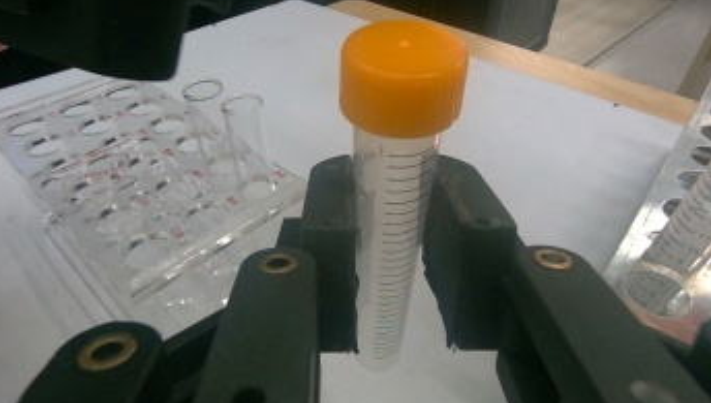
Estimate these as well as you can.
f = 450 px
Query: How far from the camera would you say the orange screw cap @ (404, 81) is? (Unit: cm)
Result: That's 6.0cm.
Query: What's the depth to the surface at (327, 261)? (Unit: cm)
Result: Approximately 7.4cm.
Query: Find the depth of the surface at (435, 222). (Unit: cm)
Result: It's 8.8cm away.
